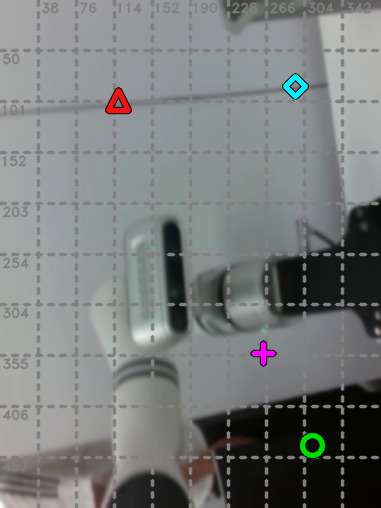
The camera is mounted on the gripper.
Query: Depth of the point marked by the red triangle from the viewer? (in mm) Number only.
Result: 721
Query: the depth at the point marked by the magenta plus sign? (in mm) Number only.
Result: 763
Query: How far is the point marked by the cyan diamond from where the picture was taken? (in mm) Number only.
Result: 767
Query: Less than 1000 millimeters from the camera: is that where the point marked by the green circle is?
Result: yes
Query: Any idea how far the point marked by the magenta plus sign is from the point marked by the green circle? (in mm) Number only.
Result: 125
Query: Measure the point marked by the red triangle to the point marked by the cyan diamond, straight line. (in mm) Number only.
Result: 228
